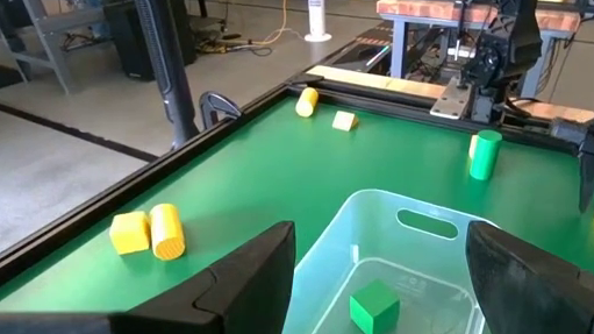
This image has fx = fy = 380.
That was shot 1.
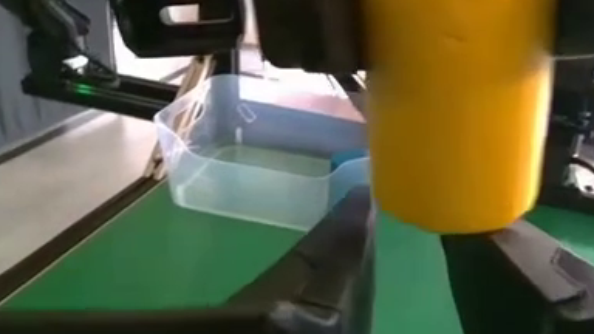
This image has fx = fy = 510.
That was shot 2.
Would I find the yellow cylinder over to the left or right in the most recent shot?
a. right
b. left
a.
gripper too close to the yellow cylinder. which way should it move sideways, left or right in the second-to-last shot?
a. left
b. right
b.
